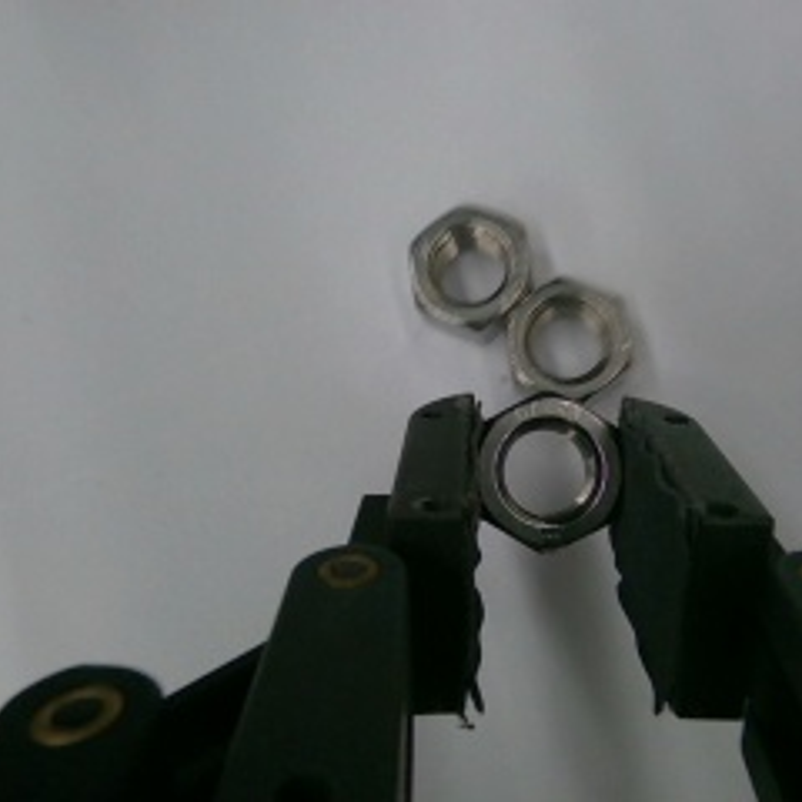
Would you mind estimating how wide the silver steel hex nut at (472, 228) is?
2.1 centimetres, roughly.
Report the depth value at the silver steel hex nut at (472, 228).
The depth is 13.4 centimetres.
